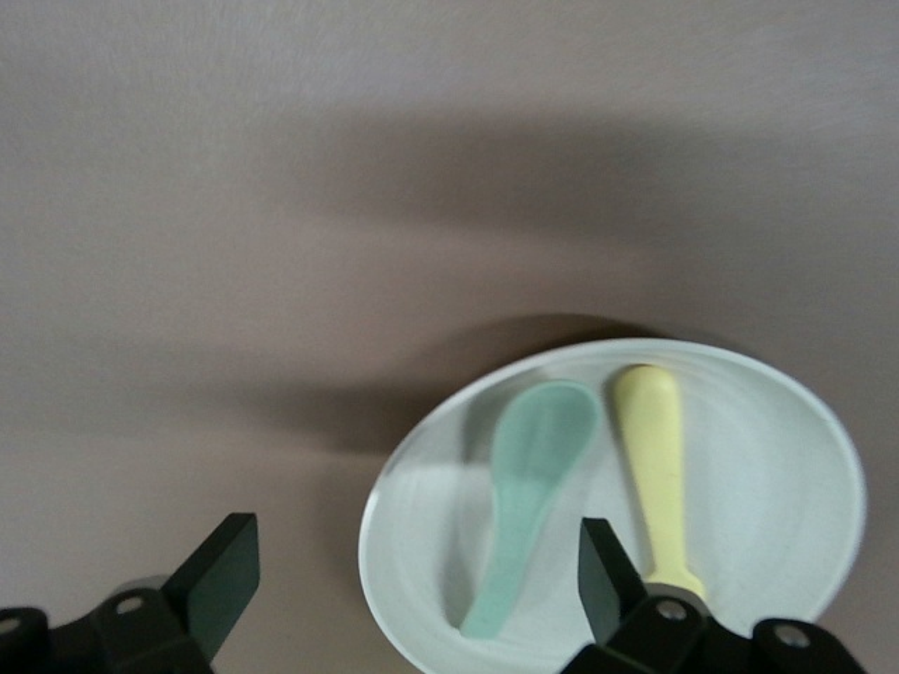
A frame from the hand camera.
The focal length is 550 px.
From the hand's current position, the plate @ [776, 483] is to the right.
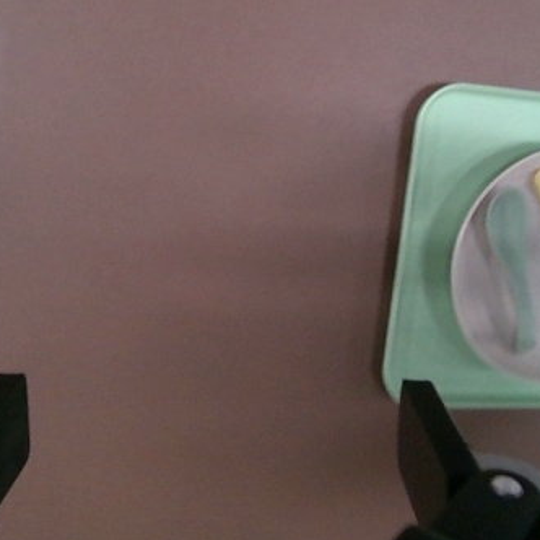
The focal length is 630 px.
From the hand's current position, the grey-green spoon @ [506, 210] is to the right.
